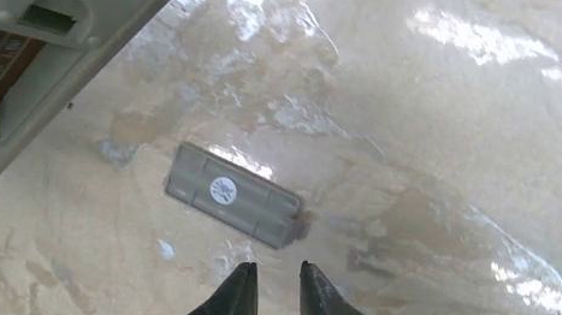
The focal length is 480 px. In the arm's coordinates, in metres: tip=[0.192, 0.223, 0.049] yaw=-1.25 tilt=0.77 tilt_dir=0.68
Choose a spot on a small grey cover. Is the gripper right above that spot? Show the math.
Small grey cover: pixel (234, 195)
Spot straight below the gripper: (310, 245)
Gap right in the picture ≈ -0.032 m
Gap up in the picture ≈ 0.019 m
Picture right, in the arm's axes = (cos(yaw), sin(yaw)) = (cos(-1.25), sin(-1.25)) = (0.315, -0.949)
Picture up, in the arm's axes = (-sin(yaw), cos(yaw)) = (0.949, 0.315)
Move = gap right × picture right + gap up × picture up = -0.032 × (0.315, -0.949) + 0.019 × (0.949, 0.315) = (0.008, 0.036) m
New position = tip + move = (0.192, 0.223) + (0.008, 0.036) = (0.200, 0.259) m
Length of the move = √(0.008² + 0.036²) = 0.037 m
Lined up (within 0.02 m)? 0.037 ≥ 0.02, so no
